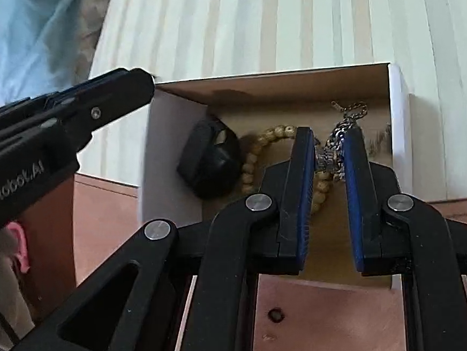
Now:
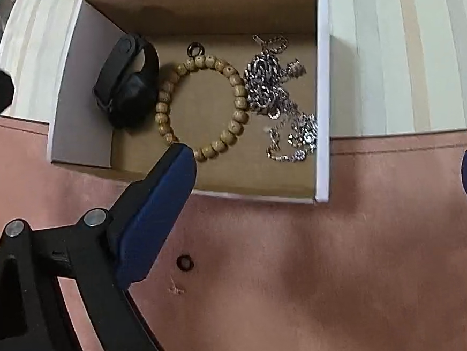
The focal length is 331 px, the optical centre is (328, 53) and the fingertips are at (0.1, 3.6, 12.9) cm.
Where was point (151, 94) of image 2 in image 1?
[235, 165]
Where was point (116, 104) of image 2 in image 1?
[201, 176]
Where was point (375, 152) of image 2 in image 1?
[461, 216]
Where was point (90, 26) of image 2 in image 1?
[165, 107]
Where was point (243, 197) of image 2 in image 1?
[325, 285]
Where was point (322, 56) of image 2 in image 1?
[396, 135]
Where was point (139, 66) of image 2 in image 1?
[220, 140]
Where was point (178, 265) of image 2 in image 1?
[269, 317]
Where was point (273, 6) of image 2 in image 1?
[348, 82]
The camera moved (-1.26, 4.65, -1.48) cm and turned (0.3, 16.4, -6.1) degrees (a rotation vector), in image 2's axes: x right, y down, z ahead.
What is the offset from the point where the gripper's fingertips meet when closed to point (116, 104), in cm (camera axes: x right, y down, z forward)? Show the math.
Match in image 1: (201, 176)
Lens distortion: too large to triangulate
Depth ≈ 19.2 cm
Right of the camera ≈ -14.6 cm
Down from the camera ≈ 3.5 cm
From the fingertips = (right, down, depth) − fingertips = (-14.6, 3.5, 19.2) − (0.1, 3.6, 12.9) = (-14.7, -0.1, 6.3) cm
Between the fingers? no
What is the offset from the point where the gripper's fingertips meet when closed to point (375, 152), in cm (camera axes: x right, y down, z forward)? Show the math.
Match in image 1: (461, 216)
Lens distortion: too large to triangulate
Depth ≈ 22.0 cm
Right of the camera ≈ 3.2 cm
Down from the camera ≈ 6.8 cm
From the fingertips = (right, down, depth) − fingertips = (3.2, 6.8, 22.0) − (0.1, 3.6, 12.9) = (3.1, 3.2, 9.1) cm
Between the fingers? no
